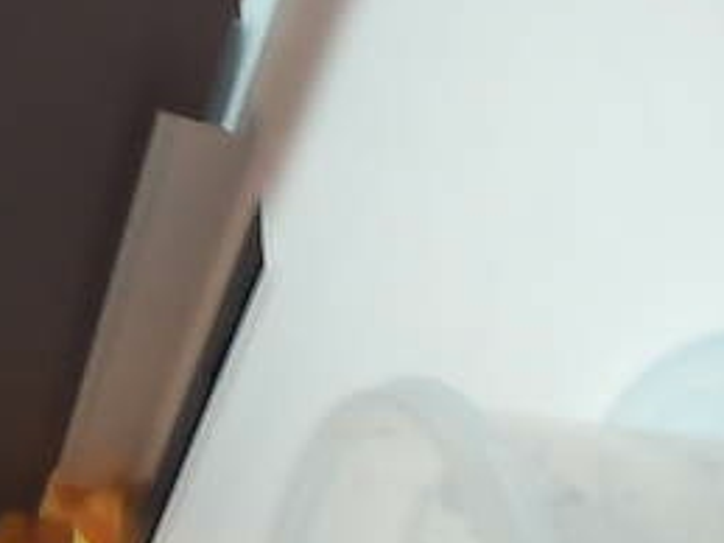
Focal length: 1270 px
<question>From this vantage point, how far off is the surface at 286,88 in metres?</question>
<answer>0.634</answer>
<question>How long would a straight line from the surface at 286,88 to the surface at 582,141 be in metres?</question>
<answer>0.328</answer>
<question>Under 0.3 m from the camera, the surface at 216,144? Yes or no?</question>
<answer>no</answer>
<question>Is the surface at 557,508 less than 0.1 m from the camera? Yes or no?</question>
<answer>no</answer>
